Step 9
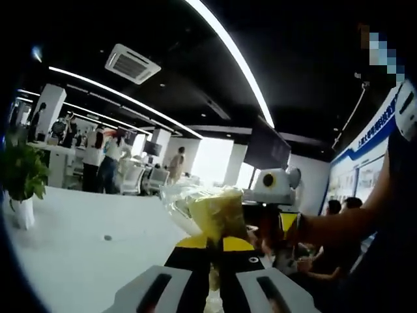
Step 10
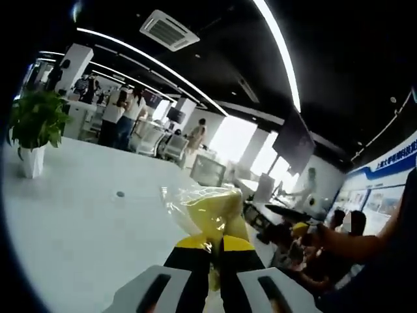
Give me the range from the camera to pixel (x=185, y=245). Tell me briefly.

I'd say 86 mm.

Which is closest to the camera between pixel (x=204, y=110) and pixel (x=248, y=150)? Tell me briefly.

Pixel (x=248, y=150) is nearer.

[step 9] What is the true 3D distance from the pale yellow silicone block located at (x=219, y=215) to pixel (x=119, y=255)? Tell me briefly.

About 514 mm, straight-line.

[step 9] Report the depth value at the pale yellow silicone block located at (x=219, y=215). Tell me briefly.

It's about 112 mm away.

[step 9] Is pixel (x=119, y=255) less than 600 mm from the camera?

yes

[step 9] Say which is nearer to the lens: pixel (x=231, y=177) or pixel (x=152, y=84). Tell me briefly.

Pixel (x=152, y=84) sits closer.

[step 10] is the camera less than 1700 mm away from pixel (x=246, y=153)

no

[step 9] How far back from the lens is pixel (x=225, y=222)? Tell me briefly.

112 mm or so.

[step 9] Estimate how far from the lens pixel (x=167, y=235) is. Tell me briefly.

About 638 mm.

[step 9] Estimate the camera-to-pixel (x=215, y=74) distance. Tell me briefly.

Depth: 1939 mm.

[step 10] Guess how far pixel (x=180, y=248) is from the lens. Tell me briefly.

The depth is 82 mm.

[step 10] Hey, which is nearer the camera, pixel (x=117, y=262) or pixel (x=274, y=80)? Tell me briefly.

Pretty sure it's pixel (x=117, y=262).

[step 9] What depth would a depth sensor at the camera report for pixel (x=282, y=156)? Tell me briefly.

Somewhere near 1039 mm.

